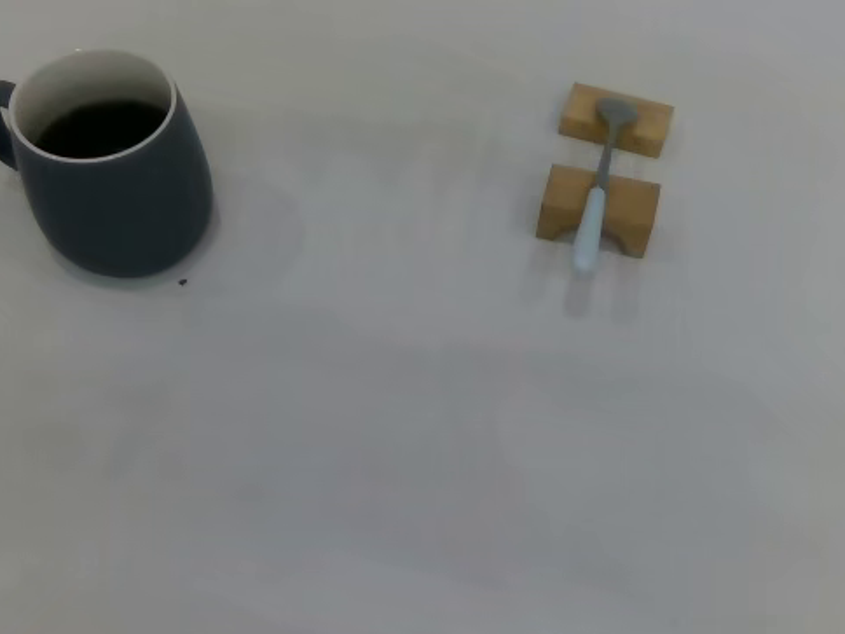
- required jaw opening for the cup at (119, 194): 0.087 metres
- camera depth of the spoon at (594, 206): 0.549 metres
